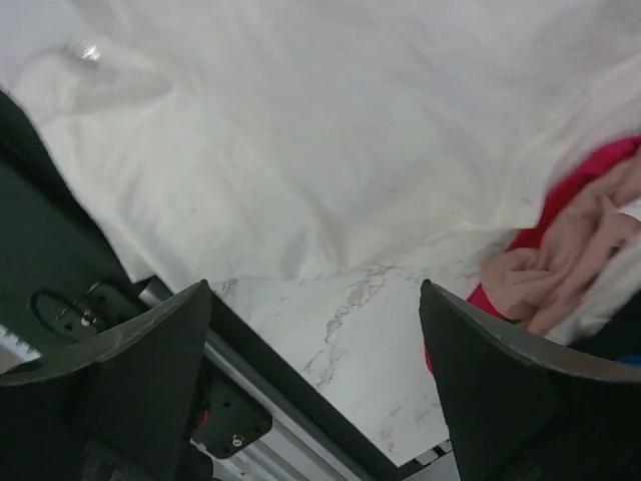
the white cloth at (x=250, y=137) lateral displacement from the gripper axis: 0.04 metres to the left
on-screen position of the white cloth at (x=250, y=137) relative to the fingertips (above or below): above
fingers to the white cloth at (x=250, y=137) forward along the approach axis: 0.15 metres
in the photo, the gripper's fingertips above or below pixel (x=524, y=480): above
